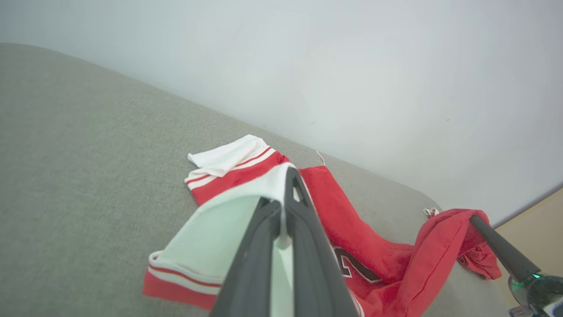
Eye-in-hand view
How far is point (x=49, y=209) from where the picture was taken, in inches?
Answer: I'd say 6.7 in.
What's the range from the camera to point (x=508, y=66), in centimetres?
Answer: Estimated at 55.5 cm.
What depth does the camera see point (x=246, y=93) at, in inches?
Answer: It's 21.6 in away.
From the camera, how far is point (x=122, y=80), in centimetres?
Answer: Estimated at 35.4 cm.
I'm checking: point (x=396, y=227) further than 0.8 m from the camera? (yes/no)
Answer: no
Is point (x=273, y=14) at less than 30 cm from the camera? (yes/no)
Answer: no
